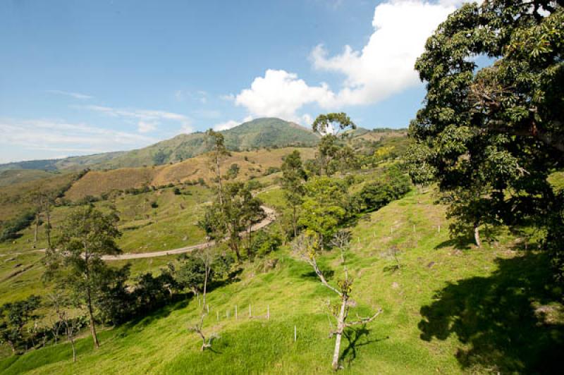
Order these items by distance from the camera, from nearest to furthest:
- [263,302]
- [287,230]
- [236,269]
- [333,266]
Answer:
1. [263,302]
2. [333,266]
3. [236,269]
4. [287,230]

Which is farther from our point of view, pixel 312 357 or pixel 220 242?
pixel 220 242

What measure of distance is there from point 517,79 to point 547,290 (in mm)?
15157

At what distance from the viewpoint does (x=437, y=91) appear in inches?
501

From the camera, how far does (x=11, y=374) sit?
36.7 meters

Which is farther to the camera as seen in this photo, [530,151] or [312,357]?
[312,357]

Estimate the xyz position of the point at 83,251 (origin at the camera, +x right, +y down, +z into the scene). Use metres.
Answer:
(-30.50, 9.81, 37.81)

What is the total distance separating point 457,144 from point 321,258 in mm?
38989

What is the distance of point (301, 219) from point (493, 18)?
37.6 metres

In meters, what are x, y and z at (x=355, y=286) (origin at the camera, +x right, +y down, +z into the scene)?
(9.01, 12.12, 30.09)

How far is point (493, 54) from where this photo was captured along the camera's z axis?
12.0 meters

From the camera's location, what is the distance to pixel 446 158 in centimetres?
1292

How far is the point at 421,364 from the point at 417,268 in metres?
11.6

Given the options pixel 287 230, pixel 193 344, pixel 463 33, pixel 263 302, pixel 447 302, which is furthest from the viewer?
pixel 287 230

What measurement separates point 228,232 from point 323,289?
3471cm

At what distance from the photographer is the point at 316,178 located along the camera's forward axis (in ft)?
160

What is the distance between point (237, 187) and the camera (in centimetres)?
5706

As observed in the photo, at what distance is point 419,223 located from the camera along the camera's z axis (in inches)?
1624

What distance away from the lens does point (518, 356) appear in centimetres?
1405

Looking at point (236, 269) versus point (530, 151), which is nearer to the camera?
point (530, 151)

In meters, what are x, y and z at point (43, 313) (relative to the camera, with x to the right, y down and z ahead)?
(-62.99, 33.22, 64.94)

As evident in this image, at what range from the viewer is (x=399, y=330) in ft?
68.9

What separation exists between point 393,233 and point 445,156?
32.7 m
